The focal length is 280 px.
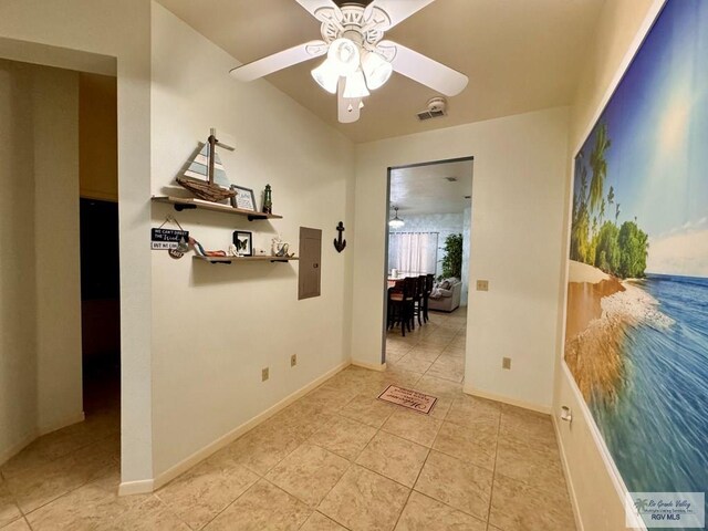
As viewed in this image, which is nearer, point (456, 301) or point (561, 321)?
point (561, 321)

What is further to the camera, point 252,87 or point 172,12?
point 252,87

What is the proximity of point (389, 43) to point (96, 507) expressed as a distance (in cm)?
269

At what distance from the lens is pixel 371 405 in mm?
2572

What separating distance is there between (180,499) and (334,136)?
3.12 m

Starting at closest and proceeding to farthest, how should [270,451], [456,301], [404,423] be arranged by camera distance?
[270,451] < [404,423] < [456,301]

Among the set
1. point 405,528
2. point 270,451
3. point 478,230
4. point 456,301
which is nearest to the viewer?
point 405,528

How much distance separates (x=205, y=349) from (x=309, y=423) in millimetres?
1054

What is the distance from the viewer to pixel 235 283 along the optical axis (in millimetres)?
2020

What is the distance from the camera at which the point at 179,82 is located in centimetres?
164

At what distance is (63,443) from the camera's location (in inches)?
76.6

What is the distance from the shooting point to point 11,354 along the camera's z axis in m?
1.81

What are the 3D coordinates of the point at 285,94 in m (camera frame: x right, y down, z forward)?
(-0.57, -1.44, 2.38)

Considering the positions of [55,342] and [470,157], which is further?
[470,157]

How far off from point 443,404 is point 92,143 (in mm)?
4319

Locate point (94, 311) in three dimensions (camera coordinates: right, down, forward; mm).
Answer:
(-3018, 534, 3287)

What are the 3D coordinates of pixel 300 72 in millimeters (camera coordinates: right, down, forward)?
(-392, -1409, 2062)

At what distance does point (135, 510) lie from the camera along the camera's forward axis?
1477mm

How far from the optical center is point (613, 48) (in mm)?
1263

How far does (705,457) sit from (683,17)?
1.02m

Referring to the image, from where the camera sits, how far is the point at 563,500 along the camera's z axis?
5.28 feet

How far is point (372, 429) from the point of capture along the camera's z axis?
223 cm

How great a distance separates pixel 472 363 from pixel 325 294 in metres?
1.63
